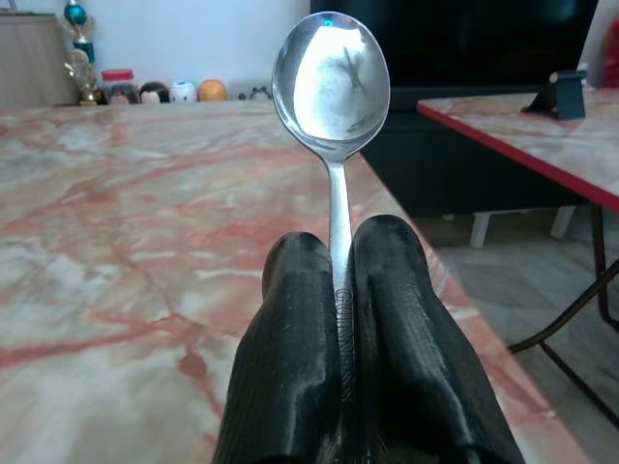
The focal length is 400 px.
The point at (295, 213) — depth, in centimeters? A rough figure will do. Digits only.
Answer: 39
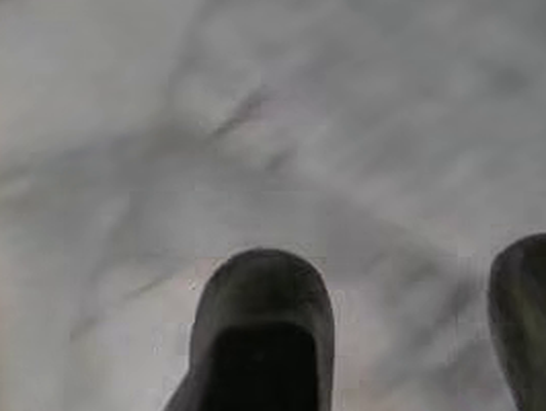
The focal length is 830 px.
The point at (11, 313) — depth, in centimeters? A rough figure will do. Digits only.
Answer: 64
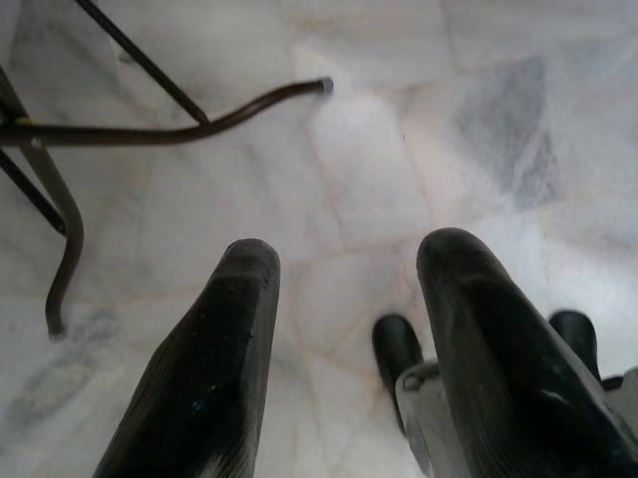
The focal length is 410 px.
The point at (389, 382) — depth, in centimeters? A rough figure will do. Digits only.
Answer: 62
